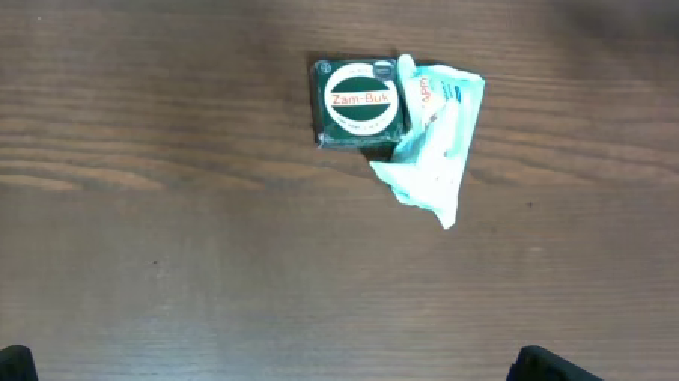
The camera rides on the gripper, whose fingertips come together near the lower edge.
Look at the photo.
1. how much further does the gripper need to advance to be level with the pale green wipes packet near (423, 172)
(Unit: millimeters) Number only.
250
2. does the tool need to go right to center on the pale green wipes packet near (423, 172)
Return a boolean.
true
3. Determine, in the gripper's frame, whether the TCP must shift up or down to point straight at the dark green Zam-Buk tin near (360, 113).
down
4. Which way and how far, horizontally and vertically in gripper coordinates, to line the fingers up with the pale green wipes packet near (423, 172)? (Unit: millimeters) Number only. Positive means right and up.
(110, -61)
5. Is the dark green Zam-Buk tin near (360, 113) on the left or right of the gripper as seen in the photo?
right
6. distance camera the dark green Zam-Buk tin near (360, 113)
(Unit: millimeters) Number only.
361
